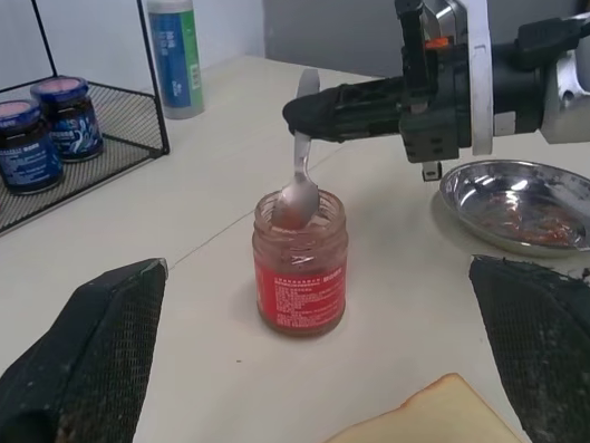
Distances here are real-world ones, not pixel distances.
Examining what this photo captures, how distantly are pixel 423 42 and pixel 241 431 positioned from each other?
0.708 ft

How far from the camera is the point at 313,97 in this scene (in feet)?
0.933

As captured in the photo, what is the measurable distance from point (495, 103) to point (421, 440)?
17.9cm

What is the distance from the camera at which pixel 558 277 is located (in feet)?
0.256

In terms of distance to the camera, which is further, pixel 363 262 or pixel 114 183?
pixel 114 183

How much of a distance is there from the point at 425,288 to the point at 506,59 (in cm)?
15.3

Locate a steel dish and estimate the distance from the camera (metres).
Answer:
[532,202], 0.387 metres

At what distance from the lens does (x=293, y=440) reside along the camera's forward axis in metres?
0.217

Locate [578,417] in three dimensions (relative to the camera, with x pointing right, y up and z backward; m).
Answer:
(0.043, -0.030, -0.066)

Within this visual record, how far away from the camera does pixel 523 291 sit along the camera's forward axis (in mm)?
81

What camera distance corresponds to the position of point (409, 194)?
0.417 metres

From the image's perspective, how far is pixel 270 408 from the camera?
0.762 feet

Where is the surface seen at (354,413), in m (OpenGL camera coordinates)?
(0.031, -0.102, -0.231)

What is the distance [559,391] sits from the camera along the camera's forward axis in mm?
70

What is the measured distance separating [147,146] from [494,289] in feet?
1.579

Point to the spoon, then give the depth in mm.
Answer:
(303, 181), 259 mm

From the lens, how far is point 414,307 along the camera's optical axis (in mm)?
296

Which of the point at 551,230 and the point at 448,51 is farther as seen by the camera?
the point at 551,230
